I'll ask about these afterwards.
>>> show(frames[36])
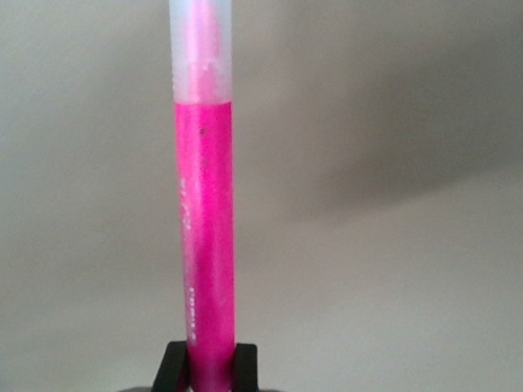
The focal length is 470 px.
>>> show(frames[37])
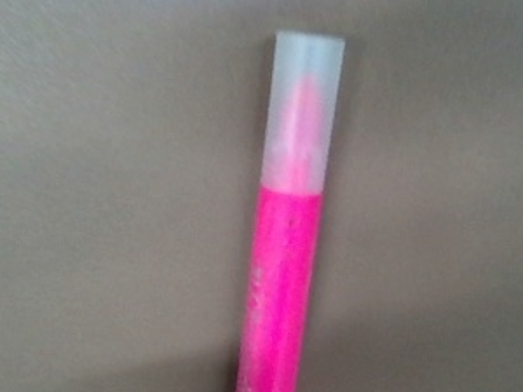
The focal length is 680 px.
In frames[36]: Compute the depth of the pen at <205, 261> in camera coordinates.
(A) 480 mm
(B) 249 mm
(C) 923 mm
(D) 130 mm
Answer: D
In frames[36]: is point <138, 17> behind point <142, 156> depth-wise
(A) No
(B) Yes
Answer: A
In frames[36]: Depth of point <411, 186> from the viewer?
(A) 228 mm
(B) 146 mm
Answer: A
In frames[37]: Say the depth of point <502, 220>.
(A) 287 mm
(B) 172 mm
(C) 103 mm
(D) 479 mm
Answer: B
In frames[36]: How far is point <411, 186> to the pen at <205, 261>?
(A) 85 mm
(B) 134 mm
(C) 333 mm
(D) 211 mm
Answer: B
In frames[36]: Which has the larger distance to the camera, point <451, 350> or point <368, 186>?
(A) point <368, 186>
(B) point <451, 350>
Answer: B
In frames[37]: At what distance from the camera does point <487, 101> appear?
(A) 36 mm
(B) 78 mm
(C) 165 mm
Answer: C
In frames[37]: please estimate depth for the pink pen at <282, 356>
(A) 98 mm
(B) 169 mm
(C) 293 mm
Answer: B
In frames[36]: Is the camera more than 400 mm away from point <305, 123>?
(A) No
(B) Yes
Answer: A
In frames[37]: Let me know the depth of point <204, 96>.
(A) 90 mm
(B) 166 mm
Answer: B
